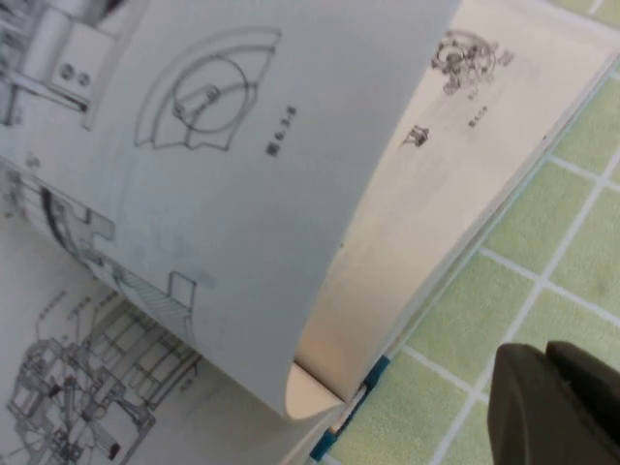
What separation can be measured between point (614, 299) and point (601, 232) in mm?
29

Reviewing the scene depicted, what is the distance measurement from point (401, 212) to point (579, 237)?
74mm

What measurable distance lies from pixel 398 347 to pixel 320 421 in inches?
1.80

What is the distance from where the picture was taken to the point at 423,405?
226mm

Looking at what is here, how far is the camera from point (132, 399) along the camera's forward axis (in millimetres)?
222

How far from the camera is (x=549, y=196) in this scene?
0.834 feet

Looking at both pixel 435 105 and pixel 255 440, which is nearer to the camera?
pixel 255 440

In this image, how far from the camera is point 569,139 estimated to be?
10.39 inches

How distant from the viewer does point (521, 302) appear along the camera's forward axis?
0.24 metres

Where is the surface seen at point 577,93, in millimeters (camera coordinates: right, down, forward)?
(122, -66, 266)

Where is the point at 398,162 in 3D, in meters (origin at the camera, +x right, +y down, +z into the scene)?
(0.040, -0.034, 0.257)

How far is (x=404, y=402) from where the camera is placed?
22.8 centimetres

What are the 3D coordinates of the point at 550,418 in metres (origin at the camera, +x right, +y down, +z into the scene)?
(0.034, 0.025, 0.083)

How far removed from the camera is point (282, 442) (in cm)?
20.7

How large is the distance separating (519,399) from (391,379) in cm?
14.5

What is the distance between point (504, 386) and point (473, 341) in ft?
0.44

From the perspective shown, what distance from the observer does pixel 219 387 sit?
21.8cm

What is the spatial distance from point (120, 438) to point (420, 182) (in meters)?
0.16

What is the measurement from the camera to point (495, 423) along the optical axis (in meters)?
0.11
